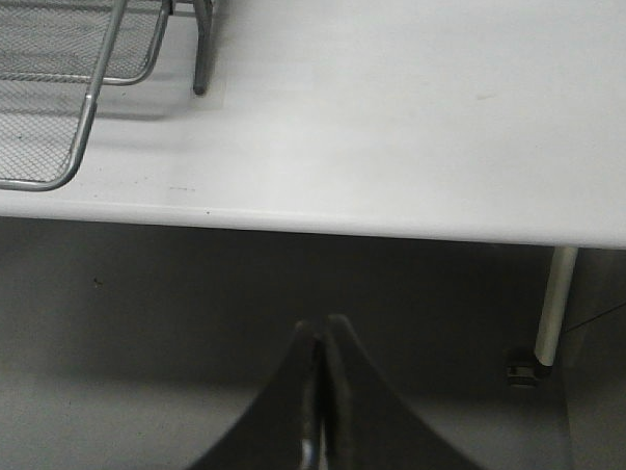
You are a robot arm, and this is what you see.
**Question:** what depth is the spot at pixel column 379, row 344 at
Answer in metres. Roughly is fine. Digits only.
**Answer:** 1.08

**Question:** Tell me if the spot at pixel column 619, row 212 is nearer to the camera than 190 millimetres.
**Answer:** no

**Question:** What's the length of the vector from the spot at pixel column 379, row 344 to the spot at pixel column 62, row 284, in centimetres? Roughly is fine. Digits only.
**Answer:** 70

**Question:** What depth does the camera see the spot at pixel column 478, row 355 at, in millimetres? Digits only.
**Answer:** 1061

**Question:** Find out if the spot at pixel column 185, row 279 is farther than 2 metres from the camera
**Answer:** no

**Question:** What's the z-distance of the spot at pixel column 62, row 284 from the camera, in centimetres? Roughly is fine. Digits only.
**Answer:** 114

